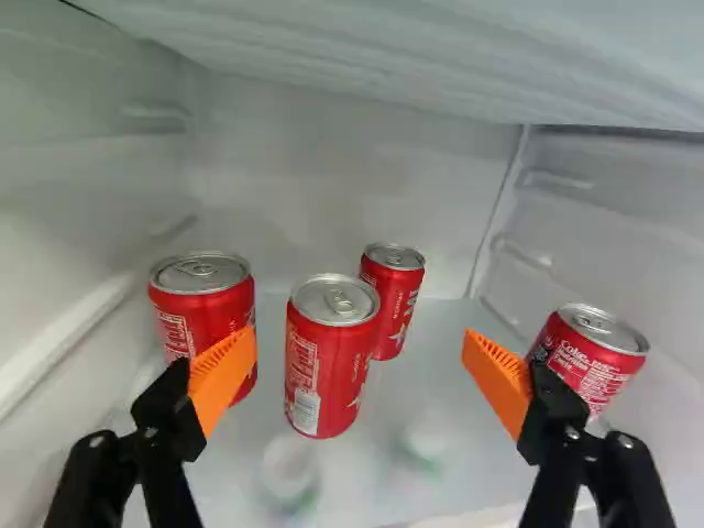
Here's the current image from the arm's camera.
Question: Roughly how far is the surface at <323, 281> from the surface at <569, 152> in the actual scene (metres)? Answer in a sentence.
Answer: The real-world distance between the surface at <323, 281> and the surface at <569, 152> is approximately 0.292 m.

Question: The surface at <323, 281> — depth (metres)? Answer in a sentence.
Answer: The z-distance from the camera to the surface at <323, 281> is 0.168 m.

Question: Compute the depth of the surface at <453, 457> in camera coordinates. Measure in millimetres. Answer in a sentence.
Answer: Measured from the camera, the surface at <453, 457> is 191 mm away.

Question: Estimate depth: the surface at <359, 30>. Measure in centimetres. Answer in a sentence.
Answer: Looking through the camera, the surface at <359, 30> is about 9.9 cm away.

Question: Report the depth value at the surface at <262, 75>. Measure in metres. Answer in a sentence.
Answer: Along the camera's viewing axis, the surface at <262, 75> is 0.226 m out.

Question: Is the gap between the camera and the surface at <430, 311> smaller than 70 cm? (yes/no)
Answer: yes

